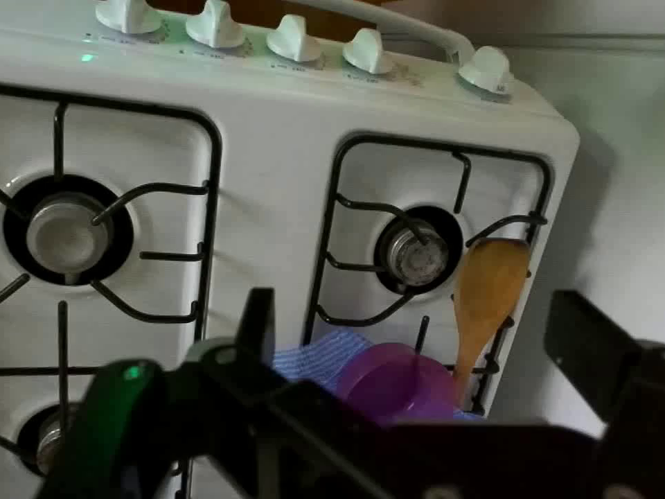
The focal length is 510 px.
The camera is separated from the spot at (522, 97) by 52.4 cm.
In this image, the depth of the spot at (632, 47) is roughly 54.1 cm.
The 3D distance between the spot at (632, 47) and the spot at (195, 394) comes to 60.0 cm.
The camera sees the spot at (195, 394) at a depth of 11.1 cm.
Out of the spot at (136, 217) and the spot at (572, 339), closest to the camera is the spot at (572, 339).
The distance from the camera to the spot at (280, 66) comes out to 43.4 cm.
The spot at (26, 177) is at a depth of 39.8 cm.
